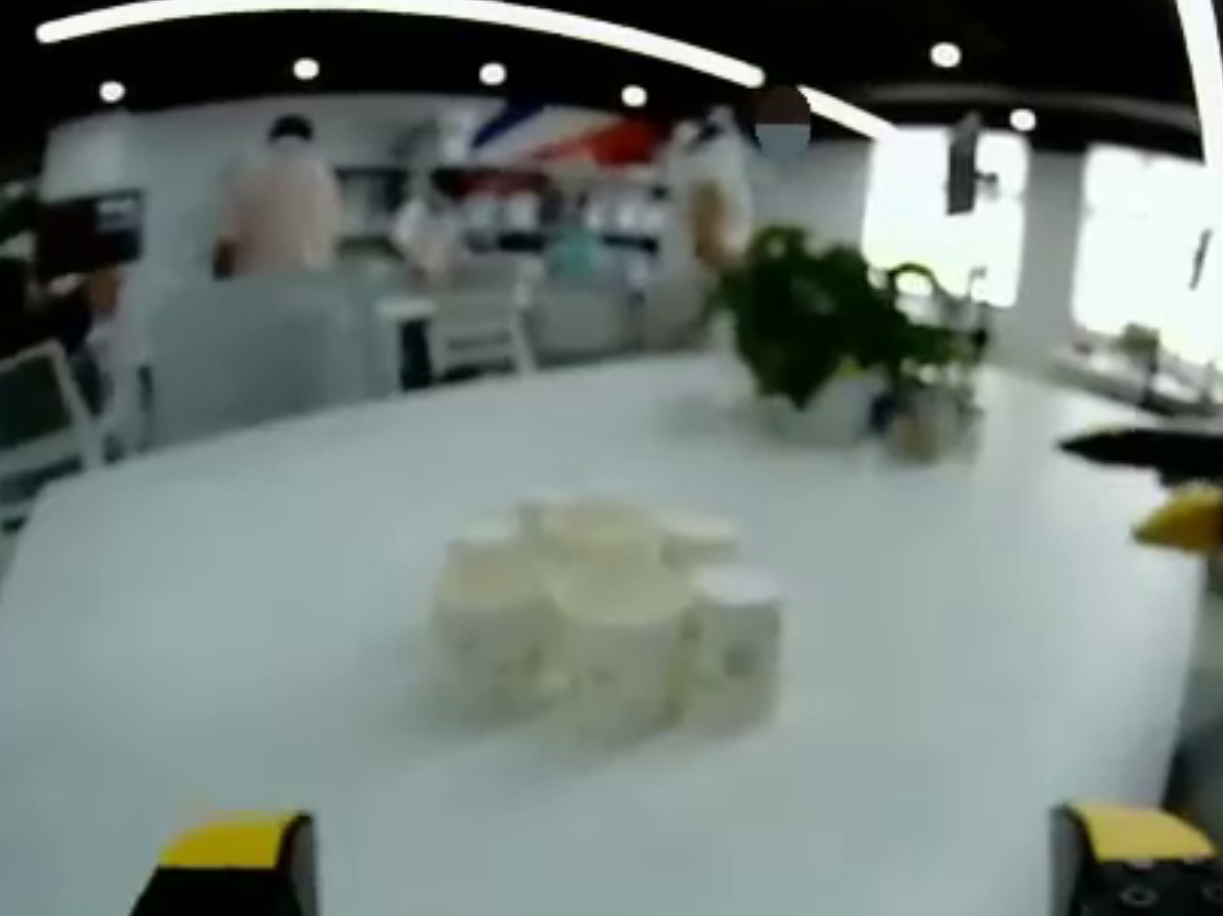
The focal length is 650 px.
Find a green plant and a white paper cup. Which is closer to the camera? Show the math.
Green plant: at (820, 313), depth ≈ 76.8 cm
White paper cup: at (738, 602), depth ≈ 33.3 cm
Compare the depths: 33.3 < 76.8
Closer: white paper cup
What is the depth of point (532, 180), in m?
4.807
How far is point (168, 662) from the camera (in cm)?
36.6
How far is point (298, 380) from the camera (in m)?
0.997
